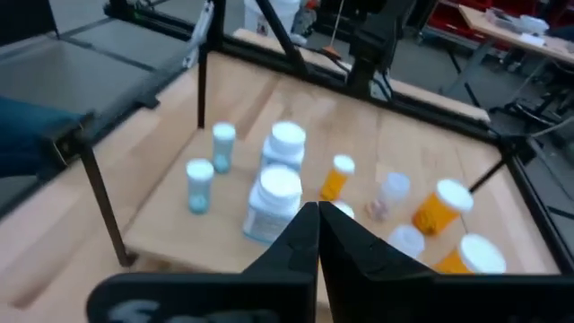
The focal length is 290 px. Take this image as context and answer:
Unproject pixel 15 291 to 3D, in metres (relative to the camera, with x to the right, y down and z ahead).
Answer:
(-0.256, 0.119, 0.270)

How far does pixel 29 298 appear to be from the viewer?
268mm

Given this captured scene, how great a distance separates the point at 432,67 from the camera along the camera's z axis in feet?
11.56

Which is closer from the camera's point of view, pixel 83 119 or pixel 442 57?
pixel 83 119

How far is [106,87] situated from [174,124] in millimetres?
1767

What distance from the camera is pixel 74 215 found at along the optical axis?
33.3cm

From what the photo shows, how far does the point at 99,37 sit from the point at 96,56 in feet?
1.10

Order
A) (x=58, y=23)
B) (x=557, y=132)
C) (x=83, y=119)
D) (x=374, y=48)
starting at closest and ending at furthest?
(x=83, y=119), (x=374, y=48), (x=58, y=23), (x=557, y=132)

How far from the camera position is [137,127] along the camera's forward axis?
0.46 m

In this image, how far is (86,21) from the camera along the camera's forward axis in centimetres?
246.1

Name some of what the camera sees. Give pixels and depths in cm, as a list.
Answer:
- white bottle [275,202]: 26.0 cm

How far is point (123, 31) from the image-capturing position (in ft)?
8.08

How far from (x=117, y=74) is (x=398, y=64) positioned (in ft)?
9.35

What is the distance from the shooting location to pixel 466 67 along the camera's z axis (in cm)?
279.5

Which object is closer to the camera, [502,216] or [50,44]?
[502,216]

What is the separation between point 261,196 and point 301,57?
498 millimetres

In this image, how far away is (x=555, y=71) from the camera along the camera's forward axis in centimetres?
296.5

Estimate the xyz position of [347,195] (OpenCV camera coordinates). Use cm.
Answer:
(8.0, 4.3, 39.5)
